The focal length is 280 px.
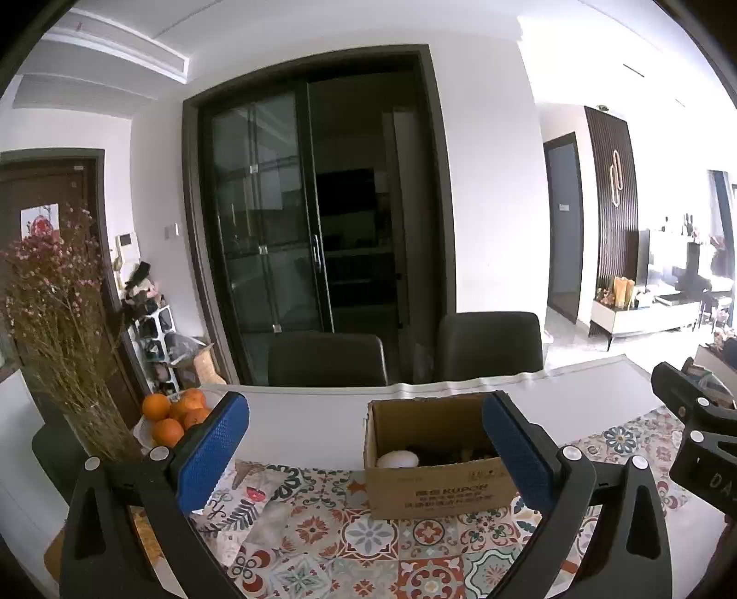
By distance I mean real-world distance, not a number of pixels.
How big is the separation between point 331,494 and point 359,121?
1.86m

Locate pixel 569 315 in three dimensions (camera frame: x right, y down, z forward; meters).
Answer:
(2.426, 0.023, 2.745)

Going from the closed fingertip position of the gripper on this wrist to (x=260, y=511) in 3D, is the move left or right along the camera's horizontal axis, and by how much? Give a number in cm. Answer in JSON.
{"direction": "left", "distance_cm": 17.6}

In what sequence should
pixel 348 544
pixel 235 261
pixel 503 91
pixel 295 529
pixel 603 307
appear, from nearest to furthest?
pixel 348 544
pixel 295 529
pixel 503 91
pixel 235 261
pixel 603 307

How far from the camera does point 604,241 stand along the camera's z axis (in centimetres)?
195.0

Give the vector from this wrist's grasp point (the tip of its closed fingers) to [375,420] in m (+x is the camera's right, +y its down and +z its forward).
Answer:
(0.017, 0.149, 0.333)

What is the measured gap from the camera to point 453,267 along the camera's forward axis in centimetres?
144.8

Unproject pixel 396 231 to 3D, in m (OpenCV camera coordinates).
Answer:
(0.187, -0.486, 1.637)

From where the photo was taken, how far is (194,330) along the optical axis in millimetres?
1706

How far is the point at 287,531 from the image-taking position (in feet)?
1.15

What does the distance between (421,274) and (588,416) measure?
1312 mm

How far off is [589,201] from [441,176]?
198.8cm

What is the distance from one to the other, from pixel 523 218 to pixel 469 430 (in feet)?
4.36

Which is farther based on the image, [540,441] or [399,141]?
[399,141]

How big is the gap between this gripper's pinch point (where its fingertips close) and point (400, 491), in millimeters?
294

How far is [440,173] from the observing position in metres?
1.29

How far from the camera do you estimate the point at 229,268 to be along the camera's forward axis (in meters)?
1.68

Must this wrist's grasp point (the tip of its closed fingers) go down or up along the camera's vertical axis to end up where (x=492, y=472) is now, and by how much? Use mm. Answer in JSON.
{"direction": "down", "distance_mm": 178}

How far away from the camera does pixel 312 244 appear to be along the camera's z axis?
61.66 inches

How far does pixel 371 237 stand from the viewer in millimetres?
2638

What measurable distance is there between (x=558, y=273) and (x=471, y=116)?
107.45 inches

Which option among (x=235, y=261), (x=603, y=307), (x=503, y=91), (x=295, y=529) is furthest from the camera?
(x=603, y=307)

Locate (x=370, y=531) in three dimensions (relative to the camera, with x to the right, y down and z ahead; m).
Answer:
(0.008, 0.344, 0.350)

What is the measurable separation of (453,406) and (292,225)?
4.671ft

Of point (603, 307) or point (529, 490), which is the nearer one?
point (529, 490)

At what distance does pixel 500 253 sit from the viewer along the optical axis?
1.40m

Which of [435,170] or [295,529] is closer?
[295,529]
